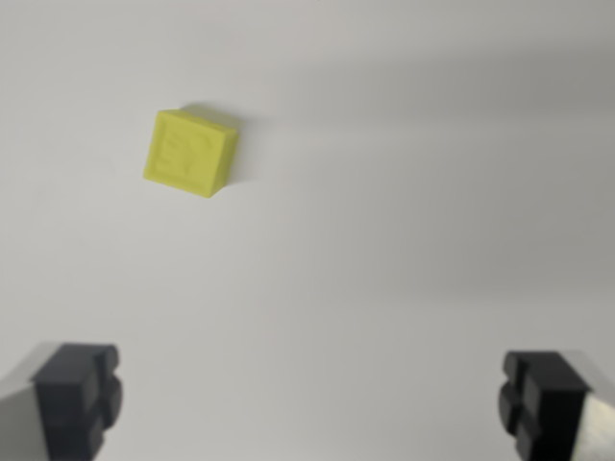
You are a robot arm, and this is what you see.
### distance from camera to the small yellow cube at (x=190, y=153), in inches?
15.1 inches

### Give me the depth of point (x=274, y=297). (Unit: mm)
462 millimeters

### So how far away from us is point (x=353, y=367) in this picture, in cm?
47.8 centimeters

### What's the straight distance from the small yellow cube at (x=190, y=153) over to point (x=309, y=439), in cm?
31.0 centimeters

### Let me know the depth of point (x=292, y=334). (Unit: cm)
47.1 centimeters

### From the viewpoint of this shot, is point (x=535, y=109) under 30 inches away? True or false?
true

